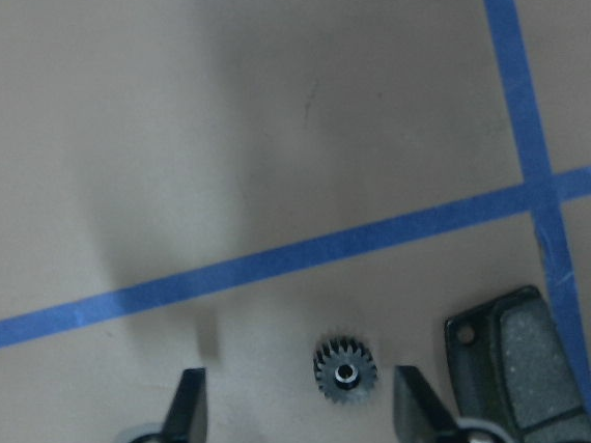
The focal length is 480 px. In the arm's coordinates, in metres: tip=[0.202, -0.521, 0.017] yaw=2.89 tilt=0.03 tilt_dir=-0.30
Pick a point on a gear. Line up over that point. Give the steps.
Gear: pixel (345, 369)
Where the gripper would land: (297, 370)
Offset right in the picture ≈ 0.017 m
Offset up in the picture ≈ 0.002 m
Picture right, in the arm's axes = (cos(yaw), sin(yaw)) = (cos(2.89), sin(2.89)) = (-0.969, 0.249)
Picture up, in the arm's axes = (-sin(yaw), cos(yaw)) = (-0.249, -0.969)
Move = offset right · picture right + offset up · picture up = 0.017 · (-0.969, 0.249) + 0.002 · (-0.249, -0.969) = (-0.017, 0.002) m
New position = tip + move = (0.202, -0.521) + (-0.017, 0.002) = (0.185, -0.519) m
Distance to move = √((-0.017)² + 0.002²) = 0.017 m
Lined up already (within 0.02 m)? 0.017 < 0.02, so yes
